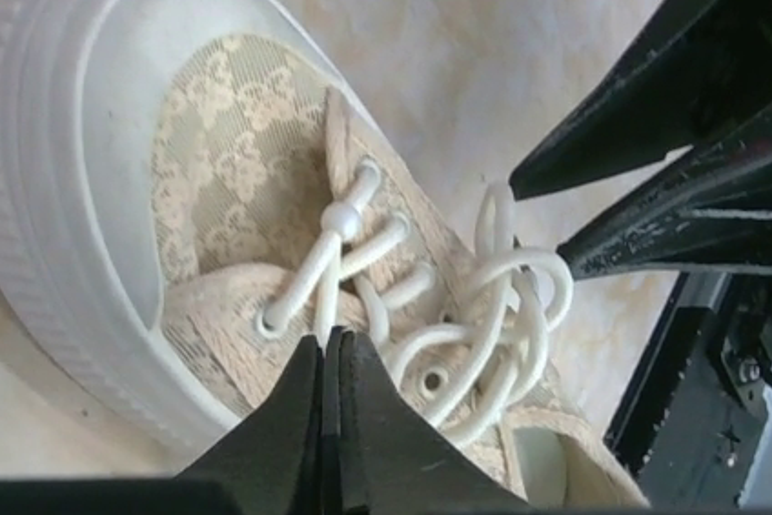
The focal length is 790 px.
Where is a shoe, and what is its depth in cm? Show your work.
Position in the image: (197, 208)
Endpoints: (158, 434), (392, 152)
Span in the image = sqrt((392 - 158)^2 + (434 - 152)^2) = 366 px
Real span ≈ 9.4 cm
Depth = focal length * real span / span in the image = 790 * 9.4 / 366 = 20.3 cm
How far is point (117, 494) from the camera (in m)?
0.036
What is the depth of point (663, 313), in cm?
43.5
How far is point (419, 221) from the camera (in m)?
0.215
